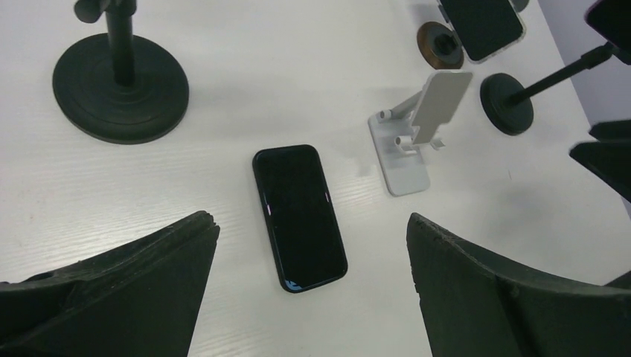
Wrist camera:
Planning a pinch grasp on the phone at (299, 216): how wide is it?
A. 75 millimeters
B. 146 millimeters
A.
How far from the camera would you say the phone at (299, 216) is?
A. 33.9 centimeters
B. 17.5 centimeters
A.
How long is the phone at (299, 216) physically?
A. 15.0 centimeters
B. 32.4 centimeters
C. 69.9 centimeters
A.
